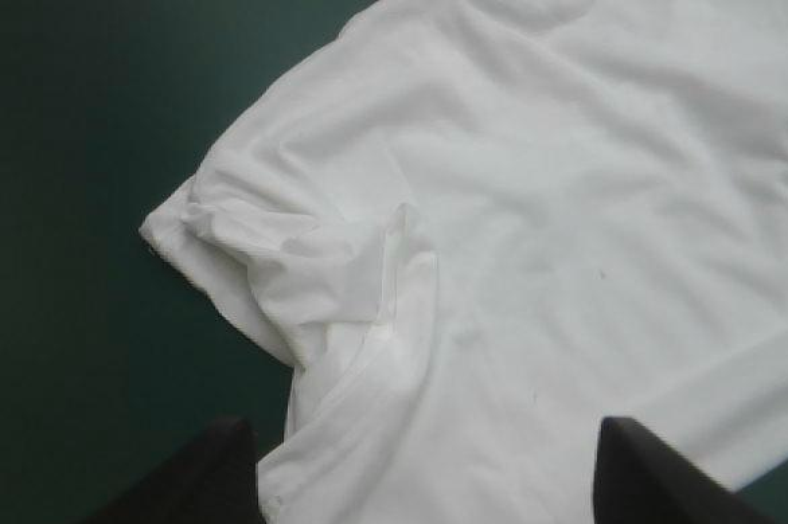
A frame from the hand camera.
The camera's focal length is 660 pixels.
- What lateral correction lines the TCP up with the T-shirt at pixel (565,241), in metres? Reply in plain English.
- The left-right offset of the T-shirt at pixel (565,241) with respect to the end effector is 0.068 m right.
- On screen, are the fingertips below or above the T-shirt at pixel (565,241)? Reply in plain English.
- The fingertips appear below the T-shirt at pixel (565,241) in the picture.
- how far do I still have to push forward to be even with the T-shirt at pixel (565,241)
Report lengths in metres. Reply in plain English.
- The forward offset of the T-shirt at pixel (565,241) from the gripper's fingertips along the approach axis is 0.205 m.
